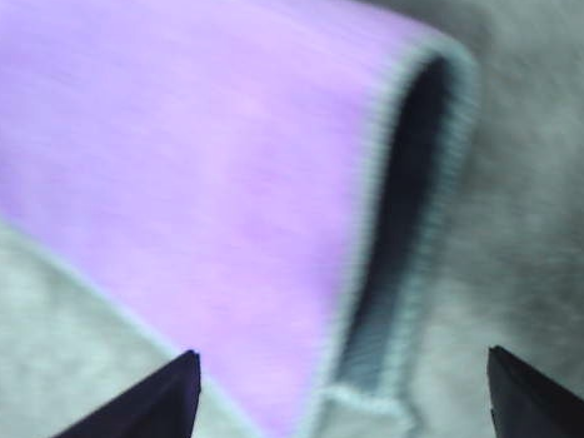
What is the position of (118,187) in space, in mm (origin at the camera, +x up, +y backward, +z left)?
(11, -211, 62)

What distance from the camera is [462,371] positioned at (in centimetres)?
13.4

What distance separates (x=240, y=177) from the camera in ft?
0.551

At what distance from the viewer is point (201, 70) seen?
0.171m

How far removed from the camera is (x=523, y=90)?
0.120 metres

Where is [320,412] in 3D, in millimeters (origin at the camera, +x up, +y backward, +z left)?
(-58, -167, -9)

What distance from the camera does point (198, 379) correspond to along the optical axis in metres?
0.122

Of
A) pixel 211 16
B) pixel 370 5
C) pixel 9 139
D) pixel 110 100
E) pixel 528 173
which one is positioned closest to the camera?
pixel 528 173

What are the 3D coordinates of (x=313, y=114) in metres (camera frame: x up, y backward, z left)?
(0.026, -0.144, -0.005)

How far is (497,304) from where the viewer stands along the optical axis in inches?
5.00

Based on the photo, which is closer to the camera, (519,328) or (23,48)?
(519,328)

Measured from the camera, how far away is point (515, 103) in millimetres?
121

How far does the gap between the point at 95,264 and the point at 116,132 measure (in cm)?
5.6

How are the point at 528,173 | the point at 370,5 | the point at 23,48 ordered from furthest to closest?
the point at 23,48, the point at 370,5, the point at 528,173

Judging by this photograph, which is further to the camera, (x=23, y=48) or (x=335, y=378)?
(x=23, y=48)

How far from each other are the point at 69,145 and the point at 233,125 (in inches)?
3.64

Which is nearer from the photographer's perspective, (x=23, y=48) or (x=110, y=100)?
(x=110, y=100)

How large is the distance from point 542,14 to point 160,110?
0.119 metres

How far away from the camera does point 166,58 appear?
182mm

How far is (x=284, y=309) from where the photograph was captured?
165 millimetres

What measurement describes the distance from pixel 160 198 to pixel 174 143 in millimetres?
21

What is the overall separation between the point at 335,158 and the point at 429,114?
0.025 metres

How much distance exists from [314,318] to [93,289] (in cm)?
12.3
